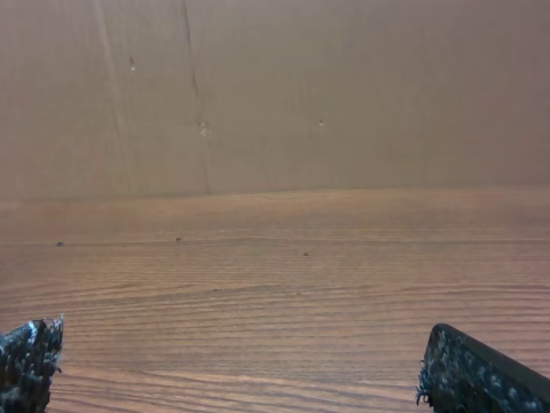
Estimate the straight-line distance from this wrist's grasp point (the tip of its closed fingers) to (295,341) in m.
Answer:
0.258

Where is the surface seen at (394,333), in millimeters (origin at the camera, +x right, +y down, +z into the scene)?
(106, 112, 339)

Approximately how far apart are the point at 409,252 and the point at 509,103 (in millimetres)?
297

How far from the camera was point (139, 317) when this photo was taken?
37.5 centimetres

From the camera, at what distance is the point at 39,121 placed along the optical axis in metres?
0.617

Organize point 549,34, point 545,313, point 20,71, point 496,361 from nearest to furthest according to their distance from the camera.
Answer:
point 496,361 → point 545,313 → point 549,34 → point 20,71

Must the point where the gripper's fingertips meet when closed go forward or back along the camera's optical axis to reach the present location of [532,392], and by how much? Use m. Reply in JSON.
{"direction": "back", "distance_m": 0.030}

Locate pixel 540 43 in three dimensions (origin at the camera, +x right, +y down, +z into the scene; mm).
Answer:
(359, -222, 529)

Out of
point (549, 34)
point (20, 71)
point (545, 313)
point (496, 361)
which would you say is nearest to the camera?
point (496, 361)

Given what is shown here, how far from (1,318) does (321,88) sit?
51.1 cm

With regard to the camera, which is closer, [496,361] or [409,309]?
[496,361]

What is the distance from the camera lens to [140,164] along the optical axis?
2.094ft

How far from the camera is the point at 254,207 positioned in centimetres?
58.8

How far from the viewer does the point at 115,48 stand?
1.846ft

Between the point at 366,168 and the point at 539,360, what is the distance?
14.34 inches

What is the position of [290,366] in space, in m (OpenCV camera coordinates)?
(0.012, 0.133, 0.312)

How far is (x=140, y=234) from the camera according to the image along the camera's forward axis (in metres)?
0.532

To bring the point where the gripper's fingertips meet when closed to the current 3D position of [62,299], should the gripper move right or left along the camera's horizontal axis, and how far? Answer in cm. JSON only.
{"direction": "left", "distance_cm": 23.6}

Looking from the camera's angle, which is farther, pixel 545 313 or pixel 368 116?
pixel 368 116

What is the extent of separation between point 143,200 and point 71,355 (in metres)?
0.349

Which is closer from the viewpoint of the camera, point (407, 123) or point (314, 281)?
point (314, 281)

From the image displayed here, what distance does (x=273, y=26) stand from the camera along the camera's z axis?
53.9cm

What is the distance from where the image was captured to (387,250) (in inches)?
17.91

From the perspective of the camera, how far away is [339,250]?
1.515ft

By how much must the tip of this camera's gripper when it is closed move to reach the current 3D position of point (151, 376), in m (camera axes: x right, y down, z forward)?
(-0.097, 0.110, 0.214)

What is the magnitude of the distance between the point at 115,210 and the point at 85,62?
24.4cm

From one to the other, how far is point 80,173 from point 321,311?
0.516 meters
